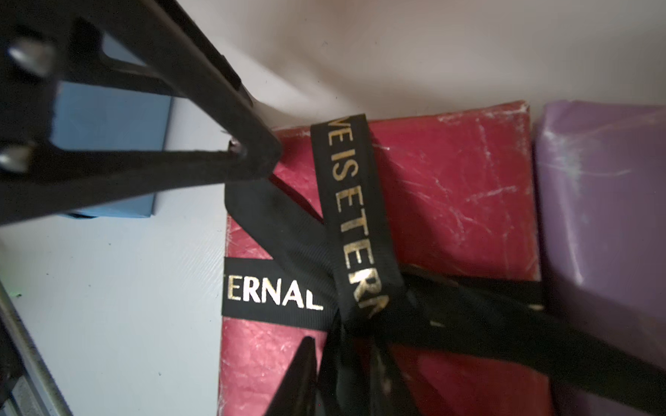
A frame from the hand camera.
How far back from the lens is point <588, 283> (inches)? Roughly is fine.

around 3 in

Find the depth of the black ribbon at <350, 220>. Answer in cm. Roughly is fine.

around 10 cm

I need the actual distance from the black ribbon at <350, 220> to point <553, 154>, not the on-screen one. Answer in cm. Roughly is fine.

around 8 cm

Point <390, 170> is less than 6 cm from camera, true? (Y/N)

N

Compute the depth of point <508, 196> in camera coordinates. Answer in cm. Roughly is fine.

around 9 cm

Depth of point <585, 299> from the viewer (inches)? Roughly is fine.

around 3 in

